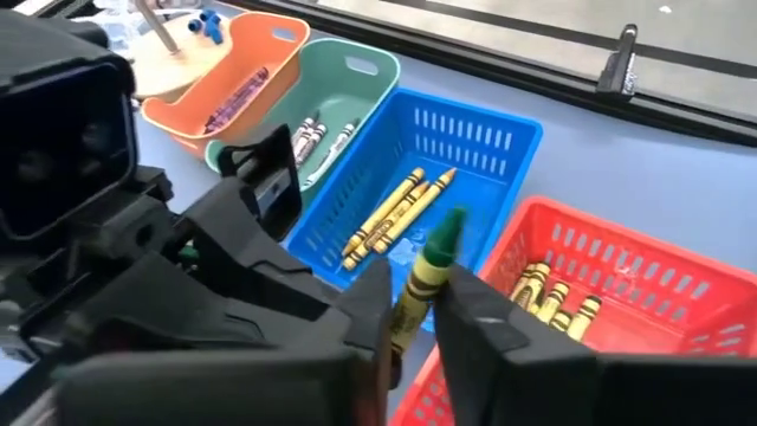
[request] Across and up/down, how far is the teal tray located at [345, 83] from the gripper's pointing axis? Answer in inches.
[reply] 1.6 inches left and 1.6 inches up
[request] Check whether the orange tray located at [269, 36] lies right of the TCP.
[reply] No
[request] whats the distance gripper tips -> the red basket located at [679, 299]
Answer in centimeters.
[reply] Approximately 17.5 centimeters
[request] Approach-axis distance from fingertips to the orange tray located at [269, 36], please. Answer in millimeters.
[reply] Approximately 331 millimeters
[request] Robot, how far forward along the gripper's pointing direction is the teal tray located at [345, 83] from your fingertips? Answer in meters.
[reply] Approximately 0.278 meters
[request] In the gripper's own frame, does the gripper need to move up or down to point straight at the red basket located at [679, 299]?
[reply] Down
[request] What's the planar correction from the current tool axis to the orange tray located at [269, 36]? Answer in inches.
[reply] 4.7 inches left and 3.4 inches up
